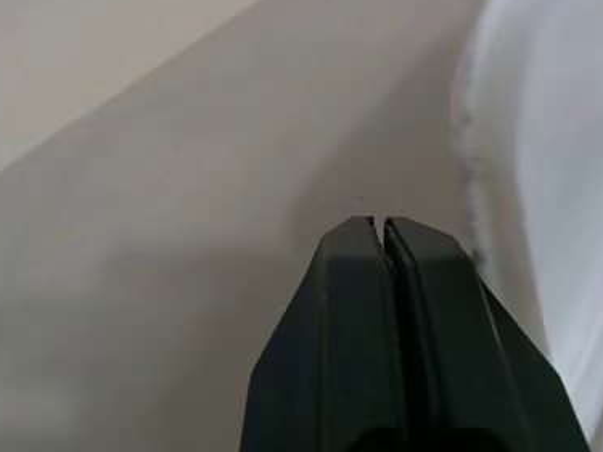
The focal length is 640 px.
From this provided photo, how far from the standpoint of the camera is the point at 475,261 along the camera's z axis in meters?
0.080

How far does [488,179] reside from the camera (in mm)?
79

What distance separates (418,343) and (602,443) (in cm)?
7.8

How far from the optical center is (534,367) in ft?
0.218

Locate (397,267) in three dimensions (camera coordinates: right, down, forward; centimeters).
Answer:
(1.2, 0.5, 7.6)

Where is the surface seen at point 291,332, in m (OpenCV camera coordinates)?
(-0.001, 0.012, 0.070)

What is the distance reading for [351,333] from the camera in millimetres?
66

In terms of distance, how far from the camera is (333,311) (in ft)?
0.224

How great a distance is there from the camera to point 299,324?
70 millimetres

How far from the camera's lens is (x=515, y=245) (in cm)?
8.3

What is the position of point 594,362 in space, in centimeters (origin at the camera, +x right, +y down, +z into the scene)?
(5.7, 2.7, 12.2)

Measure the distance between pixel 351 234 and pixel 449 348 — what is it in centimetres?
2.3

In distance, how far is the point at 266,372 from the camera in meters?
0.067

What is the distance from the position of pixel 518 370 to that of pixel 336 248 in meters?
0.026

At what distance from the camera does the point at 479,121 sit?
0.077 metres
